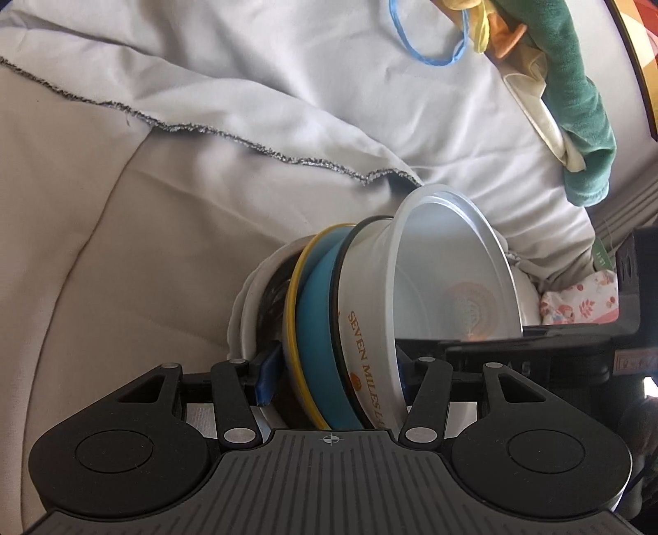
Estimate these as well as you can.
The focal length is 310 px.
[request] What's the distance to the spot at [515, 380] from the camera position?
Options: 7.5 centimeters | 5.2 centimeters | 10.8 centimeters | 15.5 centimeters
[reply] 7.5 centimeters
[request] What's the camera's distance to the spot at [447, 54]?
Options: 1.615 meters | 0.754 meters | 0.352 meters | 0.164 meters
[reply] 0.352 meters
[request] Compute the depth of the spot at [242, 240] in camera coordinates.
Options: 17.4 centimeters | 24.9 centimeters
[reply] 24.9 centimeters
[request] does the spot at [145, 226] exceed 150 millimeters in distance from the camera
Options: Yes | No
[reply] Yes
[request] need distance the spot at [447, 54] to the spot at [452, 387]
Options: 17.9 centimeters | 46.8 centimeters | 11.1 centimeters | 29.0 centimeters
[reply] 46.8 centimeters
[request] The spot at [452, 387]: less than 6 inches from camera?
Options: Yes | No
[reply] Yes
